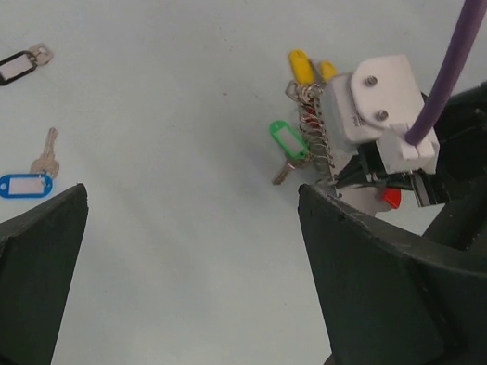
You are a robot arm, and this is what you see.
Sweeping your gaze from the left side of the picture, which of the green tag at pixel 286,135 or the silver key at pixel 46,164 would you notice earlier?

the silver key

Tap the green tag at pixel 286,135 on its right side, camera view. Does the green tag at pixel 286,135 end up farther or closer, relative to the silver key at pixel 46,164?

closer

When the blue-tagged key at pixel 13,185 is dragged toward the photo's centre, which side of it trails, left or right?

left

